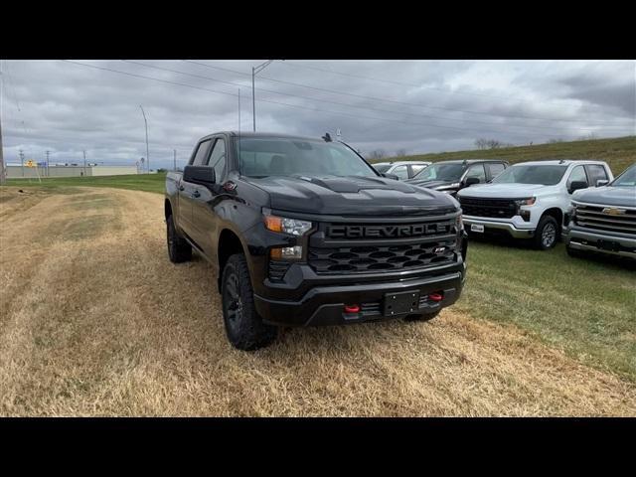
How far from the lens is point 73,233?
8992mm

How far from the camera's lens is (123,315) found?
13.7ft

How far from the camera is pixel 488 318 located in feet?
13.8

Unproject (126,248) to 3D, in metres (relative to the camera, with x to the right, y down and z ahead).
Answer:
(-3.43, 0.19, 7.38)

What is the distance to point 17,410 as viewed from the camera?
8.57ft

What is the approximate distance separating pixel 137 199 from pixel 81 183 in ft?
82.3

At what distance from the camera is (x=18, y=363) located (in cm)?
317

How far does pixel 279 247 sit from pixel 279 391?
3.28 feet

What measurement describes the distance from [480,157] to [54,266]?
3866cm

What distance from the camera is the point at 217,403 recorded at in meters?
2.71

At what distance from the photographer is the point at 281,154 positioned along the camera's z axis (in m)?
4.15

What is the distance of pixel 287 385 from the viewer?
2.94 metres

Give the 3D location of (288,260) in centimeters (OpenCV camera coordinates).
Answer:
(-20, 15, 280)

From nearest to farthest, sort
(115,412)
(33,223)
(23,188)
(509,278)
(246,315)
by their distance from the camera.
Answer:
(115,412) → (246,315) → (509,278) → (33,223) → (23,188)

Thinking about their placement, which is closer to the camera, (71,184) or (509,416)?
(509,416)

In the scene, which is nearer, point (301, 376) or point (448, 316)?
point (301, 376)

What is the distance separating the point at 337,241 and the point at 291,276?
39cm

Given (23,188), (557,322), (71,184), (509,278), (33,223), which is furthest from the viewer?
(71,184)

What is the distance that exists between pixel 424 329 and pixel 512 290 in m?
1.87

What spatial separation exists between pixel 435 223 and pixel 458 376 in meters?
1.17

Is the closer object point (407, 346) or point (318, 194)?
point (318, 194)

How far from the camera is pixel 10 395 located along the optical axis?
2.76 m

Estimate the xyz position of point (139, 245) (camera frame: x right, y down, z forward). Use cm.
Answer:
(-331, 14, 762)
